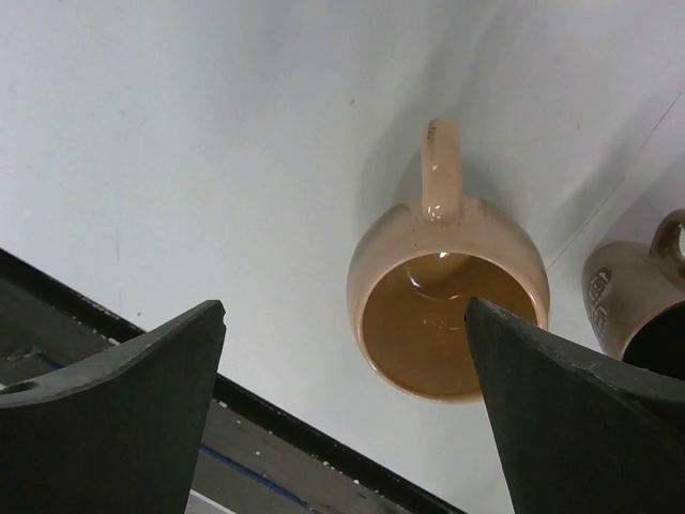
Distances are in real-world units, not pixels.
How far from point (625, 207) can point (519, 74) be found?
98mm

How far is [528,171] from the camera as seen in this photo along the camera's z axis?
0.24 metres

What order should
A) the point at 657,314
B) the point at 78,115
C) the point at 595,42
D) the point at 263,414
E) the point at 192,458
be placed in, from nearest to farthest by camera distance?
1. the point at 192,458
2. the point at 657,314
3. the point at 595,42
4. the point at 78,115
5. the point at 263,414

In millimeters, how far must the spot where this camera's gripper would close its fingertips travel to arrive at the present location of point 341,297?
141

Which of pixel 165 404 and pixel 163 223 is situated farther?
pixel 163 223

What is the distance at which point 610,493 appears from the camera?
7.2 centimetres

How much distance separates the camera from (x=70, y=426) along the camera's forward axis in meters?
0.07

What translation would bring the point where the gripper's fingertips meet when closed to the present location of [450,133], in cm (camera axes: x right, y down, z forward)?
(4.4, -6.9, 2.4)

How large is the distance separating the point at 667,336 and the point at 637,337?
13 millimetres

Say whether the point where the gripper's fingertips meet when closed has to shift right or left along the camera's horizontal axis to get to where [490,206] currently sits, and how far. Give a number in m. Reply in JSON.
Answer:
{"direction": "right", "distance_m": 0.069}

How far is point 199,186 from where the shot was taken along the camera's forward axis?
10.70 inches

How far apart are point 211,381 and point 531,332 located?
0.10 meters

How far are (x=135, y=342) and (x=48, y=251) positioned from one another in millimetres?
275

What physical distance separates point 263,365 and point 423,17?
0.26 metres

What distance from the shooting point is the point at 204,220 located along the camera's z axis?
28.1 centimetres

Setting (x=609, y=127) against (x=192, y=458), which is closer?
(x=192, y=458)

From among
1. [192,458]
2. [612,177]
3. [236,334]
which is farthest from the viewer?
[236,334]

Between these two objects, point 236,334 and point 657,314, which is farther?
point 236,334

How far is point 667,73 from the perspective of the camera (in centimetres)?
20.8

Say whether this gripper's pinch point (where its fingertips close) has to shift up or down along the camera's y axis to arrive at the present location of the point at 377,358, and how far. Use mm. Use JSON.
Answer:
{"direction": "down", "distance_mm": 31}

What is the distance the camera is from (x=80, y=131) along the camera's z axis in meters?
0.27

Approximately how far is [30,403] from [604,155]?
26.2cm

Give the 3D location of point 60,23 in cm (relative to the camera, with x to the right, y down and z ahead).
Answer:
(-16.9, -13.9, 24.4)

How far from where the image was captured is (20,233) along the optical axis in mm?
312

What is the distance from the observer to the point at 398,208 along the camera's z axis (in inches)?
8.06

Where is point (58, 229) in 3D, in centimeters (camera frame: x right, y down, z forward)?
(-21.2, -2.2, 30.4)

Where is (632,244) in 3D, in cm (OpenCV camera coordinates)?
(16.2, -0.9, 23.6)
